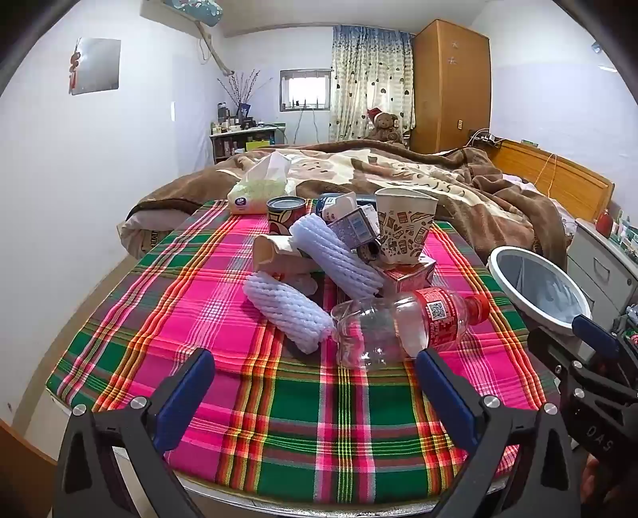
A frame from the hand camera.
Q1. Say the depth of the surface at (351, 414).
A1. Maybe 165 mm.

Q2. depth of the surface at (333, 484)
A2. 120 mm.

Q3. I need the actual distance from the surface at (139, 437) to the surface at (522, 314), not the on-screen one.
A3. The distance is about 409 mm.

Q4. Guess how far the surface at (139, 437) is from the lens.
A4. Somewhere near 46 mm.

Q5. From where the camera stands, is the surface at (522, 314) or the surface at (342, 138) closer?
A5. Going with the surface at (522, 314).

